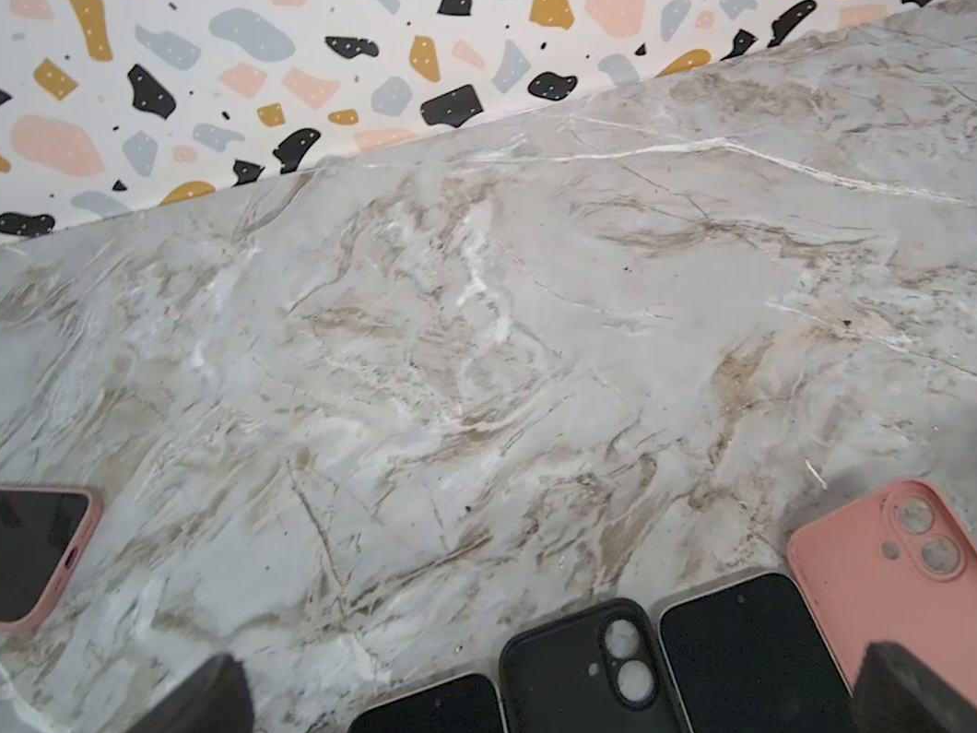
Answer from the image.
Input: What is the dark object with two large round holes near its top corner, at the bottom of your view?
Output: It looks like an empty phone case with camera cutouts.
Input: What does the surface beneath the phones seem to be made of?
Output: Marble or marble-look stone
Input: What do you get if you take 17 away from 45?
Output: Taking 17 away from 45 leaves 28.
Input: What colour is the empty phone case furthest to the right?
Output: Pink
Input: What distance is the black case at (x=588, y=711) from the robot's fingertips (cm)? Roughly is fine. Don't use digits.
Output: Twenty-one centimetres.
